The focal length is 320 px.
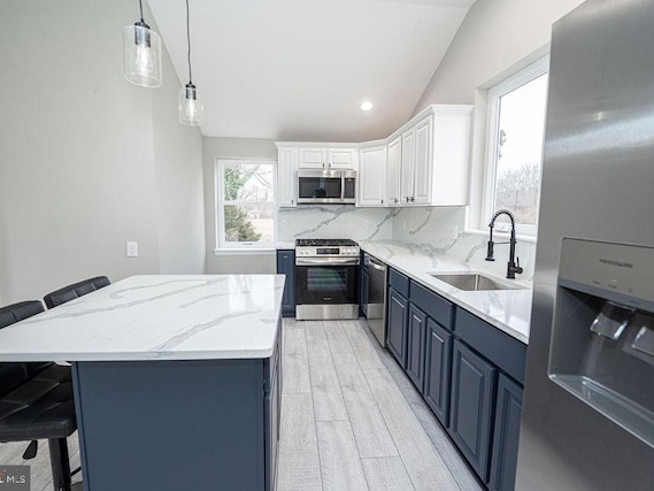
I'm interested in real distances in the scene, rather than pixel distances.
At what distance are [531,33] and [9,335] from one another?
121 inches

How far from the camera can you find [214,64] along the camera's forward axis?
129 inches

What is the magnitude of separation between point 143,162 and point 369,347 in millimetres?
2586

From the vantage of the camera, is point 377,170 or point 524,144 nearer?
point 524,144

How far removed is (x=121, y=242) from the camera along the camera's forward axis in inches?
103

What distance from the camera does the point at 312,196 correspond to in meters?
3.96

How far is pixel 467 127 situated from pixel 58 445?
10.4 ft

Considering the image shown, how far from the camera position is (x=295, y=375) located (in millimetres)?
2582

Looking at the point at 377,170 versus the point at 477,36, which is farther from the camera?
the point at 377,170

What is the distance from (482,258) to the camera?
2.52 metres

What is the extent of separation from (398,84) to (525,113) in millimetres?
1721

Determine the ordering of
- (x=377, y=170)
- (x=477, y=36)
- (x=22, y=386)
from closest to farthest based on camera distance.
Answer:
1. (x=22, y=386)
2. (x=477, y=36)
3. (x=377, y=170)

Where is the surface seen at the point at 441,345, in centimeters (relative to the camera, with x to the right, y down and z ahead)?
(66, 57, 186)

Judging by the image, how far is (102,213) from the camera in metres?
2.57

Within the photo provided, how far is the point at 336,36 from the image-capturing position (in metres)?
3.08

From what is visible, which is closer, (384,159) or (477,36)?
(477,36)

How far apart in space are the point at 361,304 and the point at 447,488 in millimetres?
2330

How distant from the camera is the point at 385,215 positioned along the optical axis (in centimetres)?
456

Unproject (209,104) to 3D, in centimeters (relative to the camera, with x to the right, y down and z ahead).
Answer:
(-138, -166, 373)

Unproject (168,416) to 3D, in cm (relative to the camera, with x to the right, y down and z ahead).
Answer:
(-55, 59, 110)

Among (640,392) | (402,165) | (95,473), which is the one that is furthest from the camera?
(402,165)

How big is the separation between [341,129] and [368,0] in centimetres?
162

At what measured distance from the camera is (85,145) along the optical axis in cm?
249
